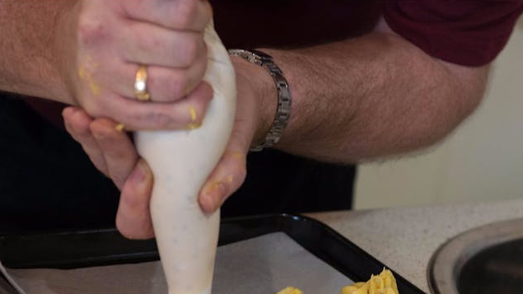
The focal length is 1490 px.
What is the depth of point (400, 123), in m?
1.20
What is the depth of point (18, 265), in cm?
102.0
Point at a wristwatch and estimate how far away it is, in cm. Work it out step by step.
Pixel: (280, 94)
Opposite edges: (259, 51), (278, 141)
Span in the image = √((278 − 259)² + (141 − 51)²) = 92 px
True span ≈ 6.5 cm
Depth = focal length × true span / span in the image = 1490 × 6.5 / 92 = 105.3 cm
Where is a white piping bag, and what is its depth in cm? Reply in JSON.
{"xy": [184, 186], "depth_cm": 88.1}
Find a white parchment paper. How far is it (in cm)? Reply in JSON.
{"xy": [143, 290], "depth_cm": 100.7}
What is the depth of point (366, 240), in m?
1.14
